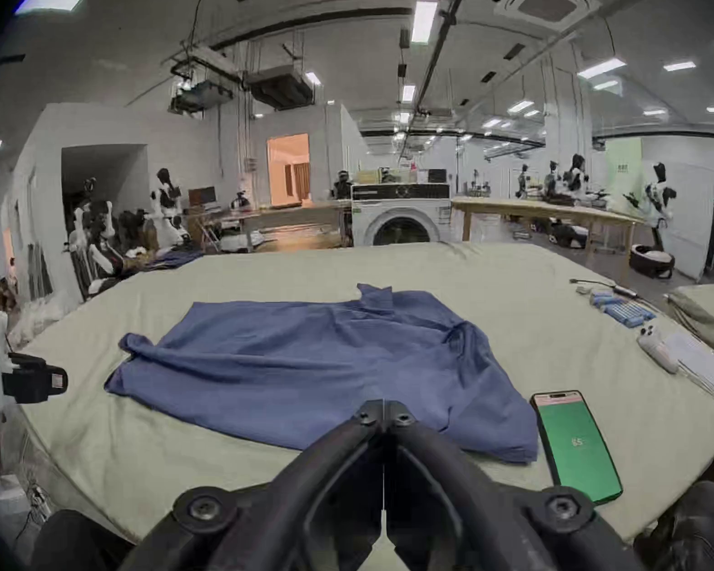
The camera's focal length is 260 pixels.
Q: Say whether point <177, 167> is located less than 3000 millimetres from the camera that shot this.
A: No.
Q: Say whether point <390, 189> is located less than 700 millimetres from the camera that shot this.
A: No.
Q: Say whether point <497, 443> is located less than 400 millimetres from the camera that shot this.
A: Yes.
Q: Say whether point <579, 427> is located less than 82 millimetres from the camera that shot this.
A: No.
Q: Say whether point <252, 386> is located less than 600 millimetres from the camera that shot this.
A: Yes.
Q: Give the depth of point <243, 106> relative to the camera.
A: Approximately 487.1 centimetres.
